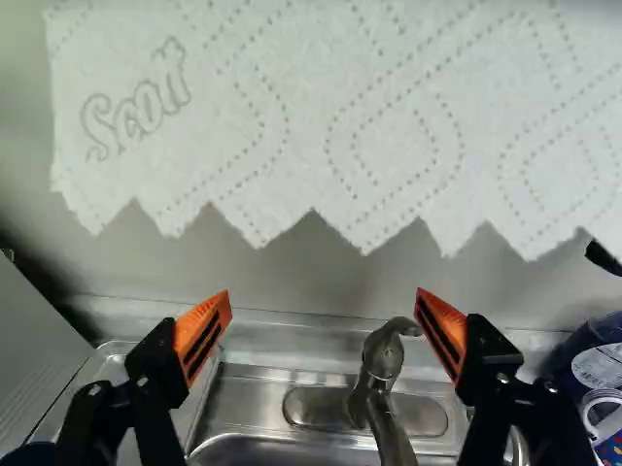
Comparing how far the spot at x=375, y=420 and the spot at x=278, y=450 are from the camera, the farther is the spot at x=278, y=450.
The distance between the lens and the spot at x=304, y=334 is 40.8 cm.
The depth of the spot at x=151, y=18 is 5.0 cm.
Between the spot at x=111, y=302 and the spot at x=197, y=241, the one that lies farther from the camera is the spot at x=111, y=302.
